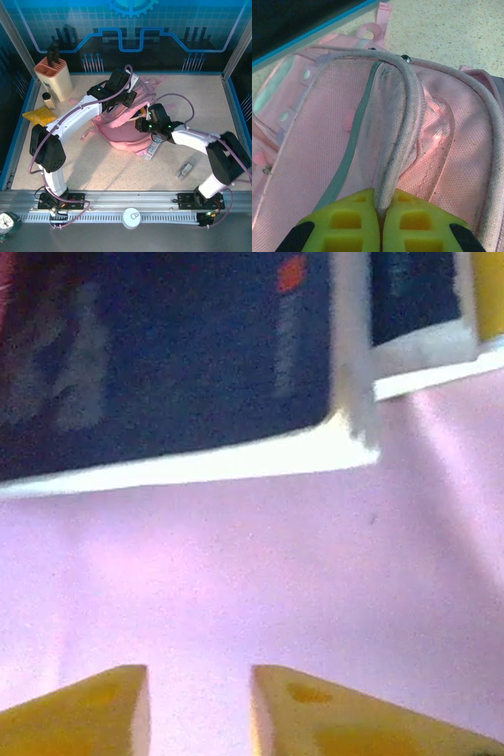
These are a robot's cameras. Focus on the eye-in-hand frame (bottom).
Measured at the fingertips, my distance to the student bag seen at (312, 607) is 68 millimeters.
